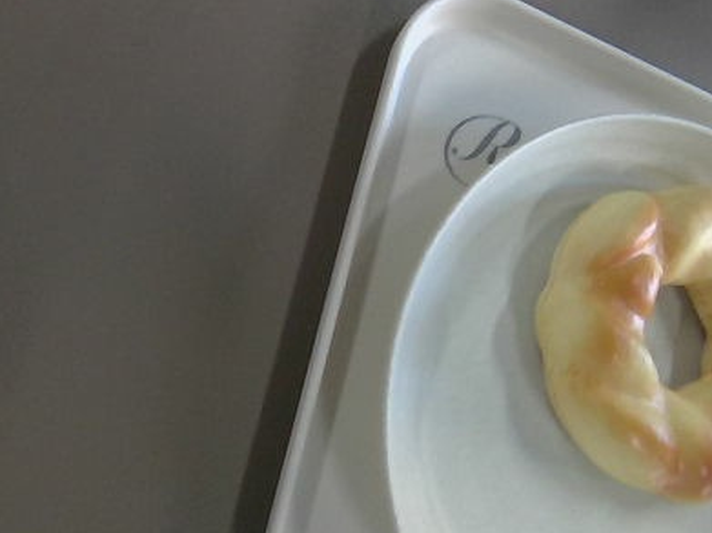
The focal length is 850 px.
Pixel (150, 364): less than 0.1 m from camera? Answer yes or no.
no
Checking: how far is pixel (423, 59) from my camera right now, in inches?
Approximately 11 in.
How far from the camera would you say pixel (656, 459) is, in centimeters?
Maybe 26 cm.
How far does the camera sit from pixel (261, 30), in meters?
Close to 0.26 m.
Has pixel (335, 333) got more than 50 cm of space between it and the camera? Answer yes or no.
no
